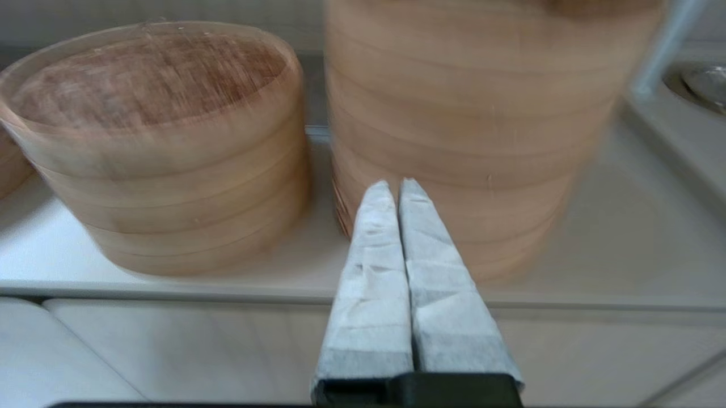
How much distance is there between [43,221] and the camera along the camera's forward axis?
1.409 ft

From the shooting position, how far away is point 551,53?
23.2 cm

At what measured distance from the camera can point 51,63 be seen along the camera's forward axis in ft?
1.223

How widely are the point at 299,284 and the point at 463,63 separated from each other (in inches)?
10.68

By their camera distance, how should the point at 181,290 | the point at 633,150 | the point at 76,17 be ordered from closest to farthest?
1. the point at 181,290
2. the point at 633,150
3. the point at 76,17

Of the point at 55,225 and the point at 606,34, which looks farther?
the point at 55,225

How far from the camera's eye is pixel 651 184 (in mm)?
500

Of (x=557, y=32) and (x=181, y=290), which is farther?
(x=181, y=290)

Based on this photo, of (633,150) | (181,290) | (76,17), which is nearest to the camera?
(181,290)

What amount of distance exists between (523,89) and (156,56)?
0.425m

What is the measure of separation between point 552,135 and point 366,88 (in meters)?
0.147

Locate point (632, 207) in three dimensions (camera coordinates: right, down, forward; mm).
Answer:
(350, 1, 475)

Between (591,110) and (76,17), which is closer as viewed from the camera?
(591,110)

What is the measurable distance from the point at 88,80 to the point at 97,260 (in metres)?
0.197

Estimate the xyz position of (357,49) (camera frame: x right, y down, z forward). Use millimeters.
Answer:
(-6, -118, 274)

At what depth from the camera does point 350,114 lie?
12.59 inches

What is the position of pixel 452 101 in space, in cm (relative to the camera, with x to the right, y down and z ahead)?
(6.2, -7.5, 26.0)

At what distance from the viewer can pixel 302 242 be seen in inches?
16.89

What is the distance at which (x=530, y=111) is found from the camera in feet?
0.849

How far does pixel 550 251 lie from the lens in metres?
0.432

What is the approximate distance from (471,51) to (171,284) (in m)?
0.368

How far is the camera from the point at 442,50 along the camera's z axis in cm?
24.0

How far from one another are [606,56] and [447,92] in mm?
108
